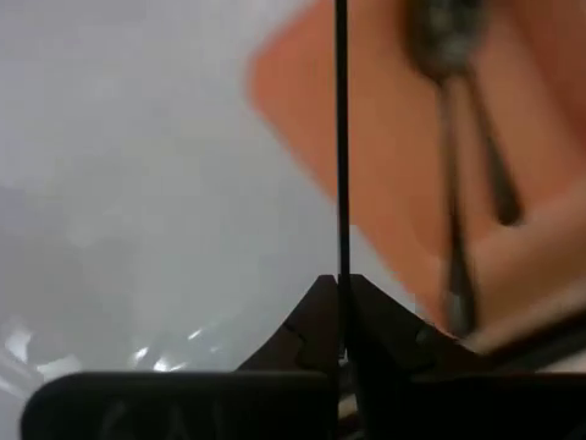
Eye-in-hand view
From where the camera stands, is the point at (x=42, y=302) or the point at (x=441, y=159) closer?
The point at (x=441, y=159).
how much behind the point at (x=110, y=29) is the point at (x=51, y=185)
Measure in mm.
53 millimetres.
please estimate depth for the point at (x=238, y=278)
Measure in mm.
306 millimetres.
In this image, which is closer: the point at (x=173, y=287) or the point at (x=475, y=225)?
The point at (x=475, y=225).
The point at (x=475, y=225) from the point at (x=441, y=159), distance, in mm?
53 millimetres.
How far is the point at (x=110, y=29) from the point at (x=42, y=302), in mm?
241 millimetres.
